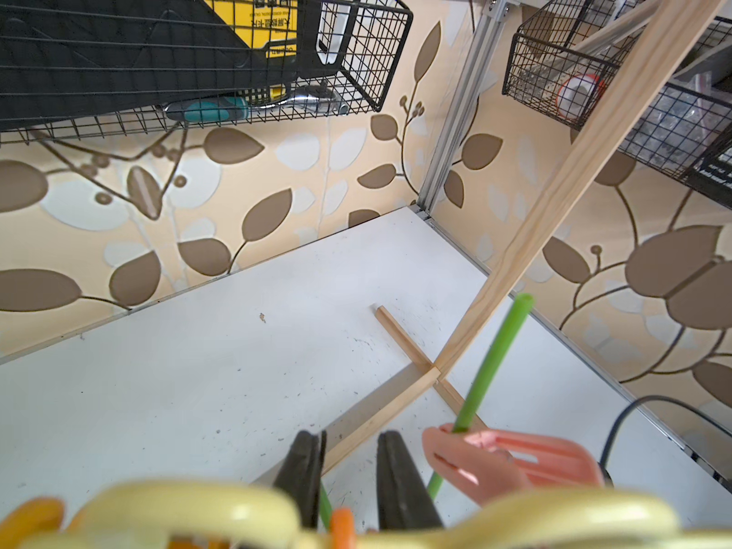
(1) Depth of the point at (x=96, y=479) from the viewer? Measure in centimetres.
Solution: 32.8
(2) What depth would a depth sensor at the camera report for the point at (x=480, y=217)? Measure in centimetres.
Solution: 73.7
(3) The point at (x=653, y=236) closer than the point at (x=567, y=311)? True or false?
Solution: True.
(4) What's the distance from my viewpoint to the point at (x=700, y=442)? Measure in centimetres.
Solution: 54.4
